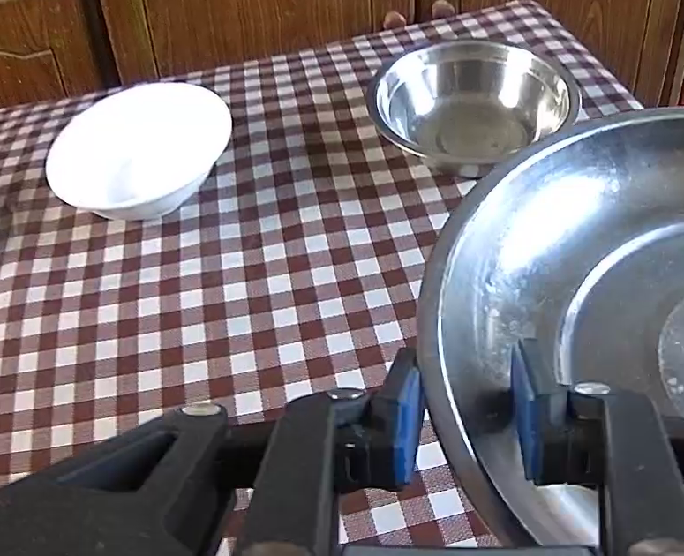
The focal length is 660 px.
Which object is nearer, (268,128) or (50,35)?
(268,128)

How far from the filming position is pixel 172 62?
0.750 metres

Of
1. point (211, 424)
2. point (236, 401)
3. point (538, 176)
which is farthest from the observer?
point (236, 401)

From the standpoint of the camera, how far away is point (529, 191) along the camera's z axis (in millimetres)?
193

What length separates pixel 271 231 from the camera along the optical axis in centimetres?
48.2

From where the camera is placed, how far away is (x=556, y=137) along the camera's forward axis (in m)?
0.199

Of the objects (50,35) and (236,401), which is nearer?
(236,401)

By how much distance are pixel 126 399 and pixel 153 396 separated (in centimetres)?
1.8

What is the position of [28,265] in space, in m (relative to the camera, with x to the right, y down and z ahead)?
(-0.248, -0.004, 0.478)

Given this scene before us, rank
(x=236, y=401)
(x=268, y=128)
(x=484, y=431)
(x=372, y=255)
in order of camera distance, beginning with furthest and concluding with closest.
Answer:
(x=268, y=128) → (x=372, y=255) → (x=236, y=401) → (x=484, y=431)

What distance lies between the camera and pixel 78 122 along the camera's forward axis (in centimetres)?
51.2

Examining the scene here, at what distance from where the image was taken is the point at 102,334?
42.9 cm

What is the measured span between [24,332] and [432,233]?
0.305 m

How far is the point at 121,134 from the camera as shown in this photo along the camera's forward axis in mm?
527

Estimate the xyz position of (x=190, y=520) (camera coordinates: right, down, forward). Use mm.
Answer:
(-20, 31, 79)

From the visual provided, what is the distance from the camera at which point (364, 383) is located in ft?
1.253

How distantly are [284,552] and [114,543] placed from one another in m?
0.019

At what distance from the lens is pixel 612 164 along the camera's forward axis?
0.201 m

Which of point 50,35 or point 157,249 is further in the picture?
point 50,35

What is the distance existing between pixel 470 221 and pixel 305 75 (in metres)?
0.496

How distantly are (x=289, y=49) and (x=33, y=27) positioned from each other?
0.327m

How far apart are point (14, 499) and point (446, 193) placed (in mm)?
448

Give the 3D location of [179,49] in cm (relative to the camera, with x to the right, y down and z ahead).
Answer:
(-20.2, -26.4, 73.9)
